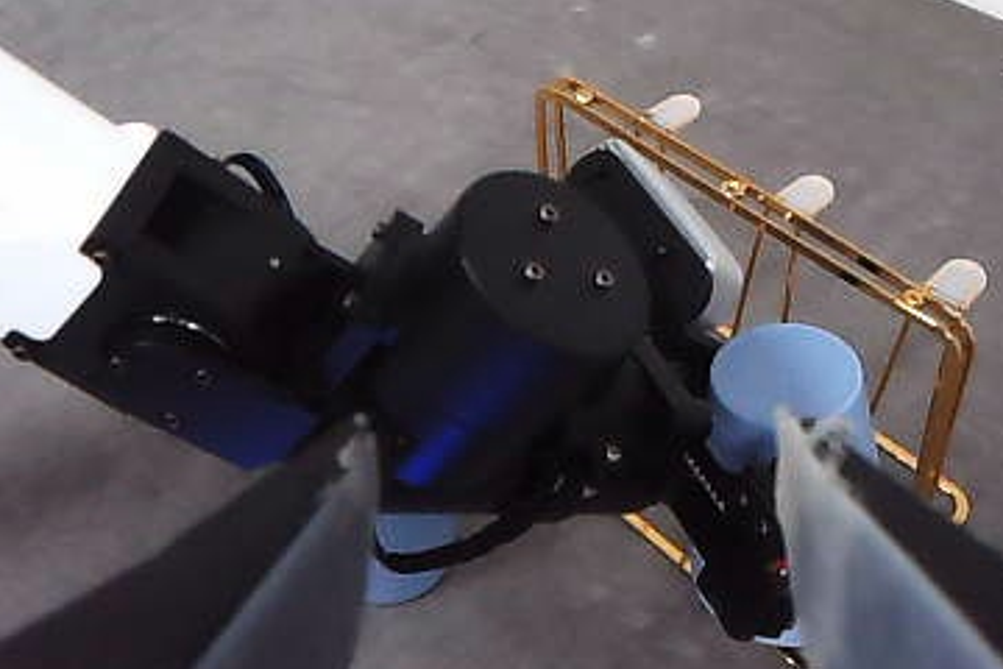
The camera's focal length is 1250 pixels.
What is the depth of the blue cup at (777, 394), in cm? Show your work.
True size ≈ 4.4 cm
Edges: (716, 400), (865, 387)
Size in the image = sqrt((865 - 716)^2 + (400 - 387)^2) = 150 px
Distance = focal length * true size / size in the image = 1250 * 4.4 / 150 = 36.7 cm
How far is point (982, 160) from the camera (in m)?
0.80
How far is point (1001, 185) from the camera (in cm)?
78.0
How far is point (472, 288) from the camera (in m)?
0.32
